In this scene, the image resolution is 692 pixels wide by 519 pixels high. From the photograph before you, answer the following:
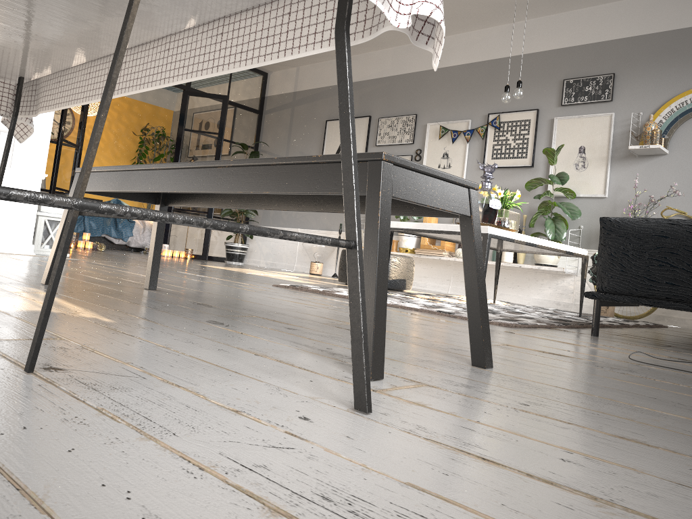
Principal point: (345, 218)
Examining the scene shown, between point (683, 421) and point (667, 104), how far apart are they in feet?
16.2

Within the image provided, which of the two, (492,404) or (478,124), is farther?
(478,124)

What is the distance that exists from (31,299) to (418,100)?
6004 mm

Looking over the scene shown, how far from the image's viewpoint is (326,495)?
0.57m

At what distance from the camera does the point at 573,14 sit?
604cm

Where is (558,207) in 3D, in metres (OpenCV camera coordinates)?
(2.09, -0.11, 5.88)

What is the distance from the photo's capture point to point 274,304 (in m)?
2.59

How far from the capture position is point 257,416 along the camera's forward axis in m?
0.80

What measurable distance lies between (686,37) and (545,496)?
5.75 m

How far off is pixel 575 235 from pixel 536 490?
5458 millimetres

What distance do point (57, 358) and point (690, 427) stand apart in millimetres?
1112

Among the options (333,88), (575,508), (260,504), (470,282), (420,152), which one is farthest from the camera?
(333,88)

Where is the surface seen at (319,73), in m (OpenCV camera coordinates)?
(-0.38, -2.08, 8.54)

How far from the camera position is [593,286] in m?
5.03

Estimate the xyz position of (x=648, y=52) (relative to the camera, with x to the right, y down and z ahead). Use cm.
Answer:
(278, -153, 549)

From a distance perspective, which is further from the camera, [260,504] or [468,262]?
[468,262]

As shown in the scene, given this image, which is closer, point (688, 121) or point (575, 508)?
point (575, 508)

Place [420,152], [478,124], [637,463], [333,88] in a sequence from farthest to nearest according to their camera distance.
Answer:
[333,88], [420,152], [478,124], [637,463]

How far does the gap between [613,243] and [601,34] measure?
3.75 metres

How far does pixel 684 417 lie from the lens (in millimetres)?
1142

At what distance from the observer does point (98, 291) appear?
2.26 metres

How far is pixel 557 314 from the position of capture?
14.0 ft

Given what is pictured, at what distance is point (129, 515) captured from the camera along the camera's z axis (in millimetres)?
476
